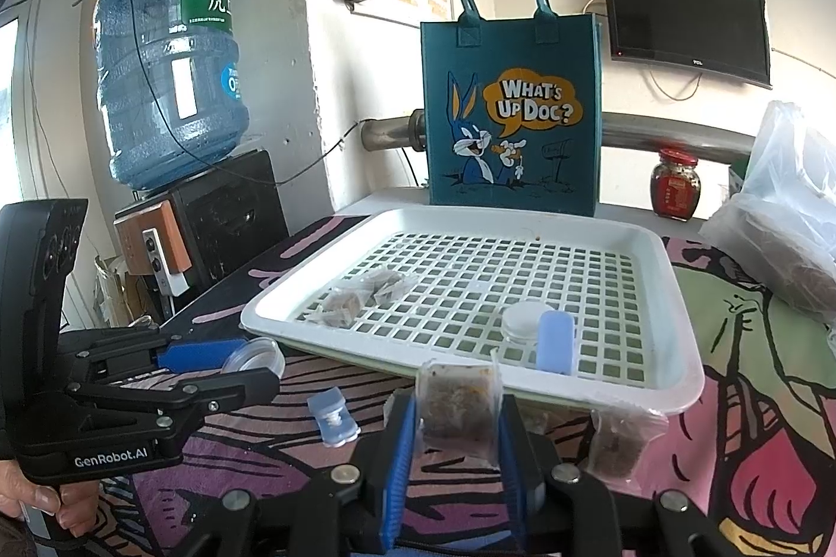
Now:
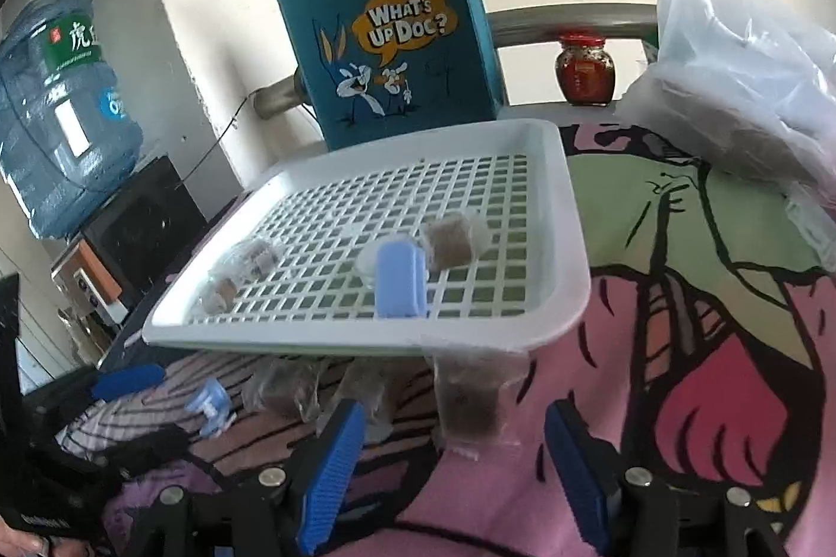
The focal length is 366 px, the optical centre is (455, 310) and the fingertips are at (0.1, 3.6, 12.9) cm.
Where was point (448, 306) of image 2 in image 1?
[584, 374]
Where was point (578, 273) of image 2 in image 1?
[696, 365]
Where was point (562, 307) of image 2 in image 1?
[688, 388]
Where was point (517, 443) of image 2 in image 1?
[638, 487]
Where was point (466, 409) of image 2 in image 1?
[615, 455]
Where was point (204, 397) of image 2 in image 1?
[341, 405]
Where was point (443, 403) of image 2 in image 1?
[597, 448]
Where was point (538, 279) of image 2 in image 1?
[653, 366]
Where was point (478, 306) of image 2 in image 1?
[609, 379]
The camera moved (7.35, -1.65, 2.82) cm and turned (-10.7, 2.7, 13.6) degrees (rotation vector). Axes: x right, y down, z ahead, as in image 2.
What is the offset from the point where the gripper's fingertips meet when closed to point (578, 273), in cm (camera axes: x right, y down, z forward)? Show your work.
Match in image 1: (696, 365)
Lens distortion: too large to triangulate
Depth by eye ≈ 14.6 cm
Right of the camera ≈ 5.1 cm
Down from the camera ≈ -1.5 cm
From the fingertips = (right, down, depth) - fingertips = (5.1, -1.5, 14.6) - (0.1, 3.6, 12.9) = (5.0, -5.1, 1.7) cm
Would the fingertips close on that exact spot? no
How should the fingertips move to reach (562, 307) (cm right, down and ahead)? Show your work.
Match in image 1: (688, 388)
Lens distortion: too large to triangulate
Depth by eye ≈ 13.6 cm
Right of the camera = (x - centre x) × depth / focal length = (562 - 455) × 13.6 / 366 = 4.0 cm
Down from the camera = (y - centre y) × depth / focal length = (307 - 310) × 13.6 / 366 = -0.1 cm
From the fingertips = (right, down, depth) - fingertips = (4.0, -0.1, 13.6) - (0.1, 3.6, 12.9) = (3.9, -3.7, 0.7) cm
Would the fingertips close on that exact spot? no
